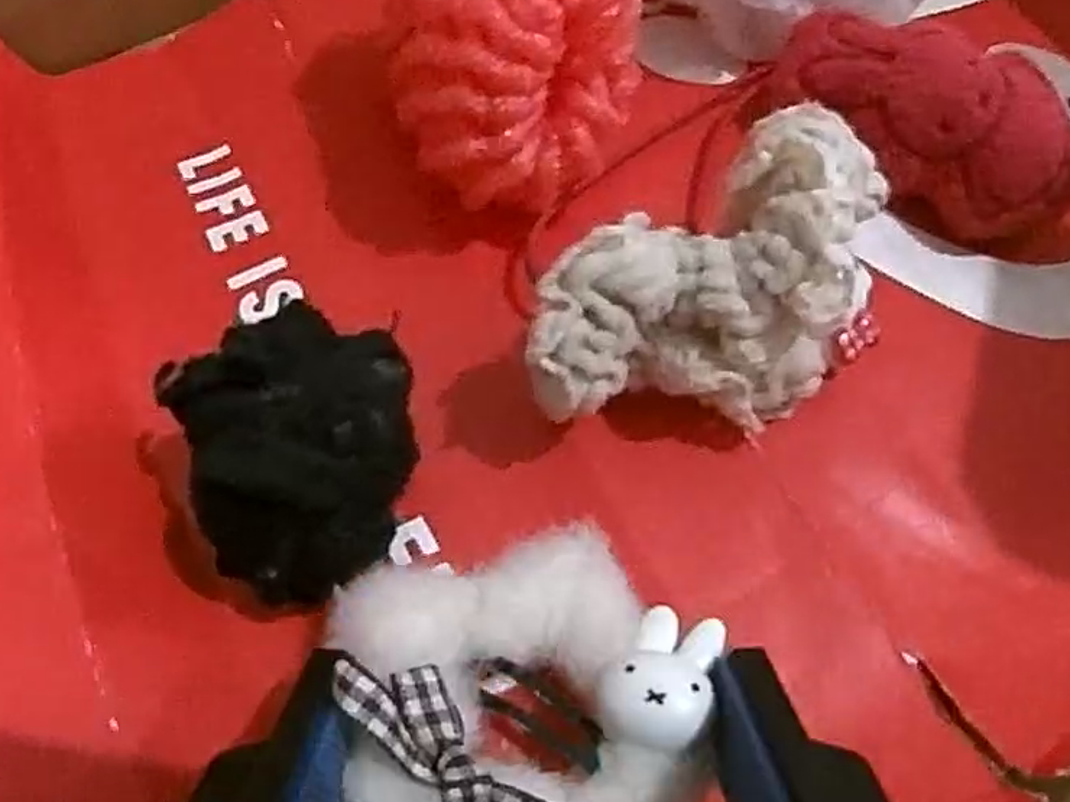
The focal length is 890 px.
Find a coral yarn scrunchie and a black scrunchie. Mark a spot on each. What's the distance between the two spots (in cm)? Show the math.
Coral yarn scrunchie: at (512, 51), depth: about 13.7 cm
Black scrunchie: at (295, 441), depth: about 11.7 cm
Difference across the image: about 7.1 cm
Depth difference = 13.7 - 11.7 = 2.0 cm
Total distance = sqrt(difference across the image^2 + depth difference^2) = sqrt(7.1^2 + 2.0^2) = 7.4 cm
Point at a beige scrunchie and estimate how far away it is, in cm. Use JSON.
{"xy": [707, 296], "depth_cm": 13.0}
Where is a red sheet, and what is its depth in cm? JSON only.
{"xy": [28, 340], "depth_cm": 13.9}
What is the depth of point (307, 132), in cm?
18.7
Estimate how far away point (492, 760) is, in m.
0.106
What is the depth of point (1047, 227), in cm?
18.3
